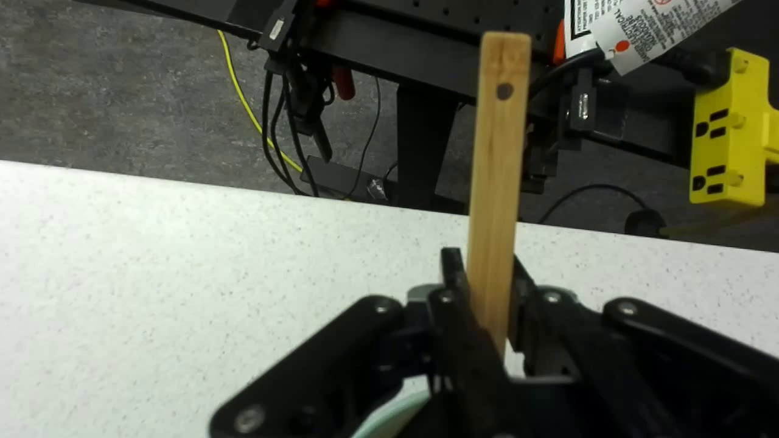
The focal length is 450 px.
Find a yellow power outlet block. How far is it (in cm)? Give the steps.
Pixel: (737, 117)
Edge pixels: (732, 204), (741, 50)
Size in pixels = sqrt((741 - 732)**2 + (204 - 50)**2) = 154 px
Real size ~ 10.6 cm
Depth = focal length * real size / size in pixels = 450 * 10.6 / 154 = 31.0 cm
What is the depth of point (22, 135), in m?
1.22
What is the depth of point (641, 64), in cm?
30.0
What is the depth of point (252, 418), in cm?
8.4
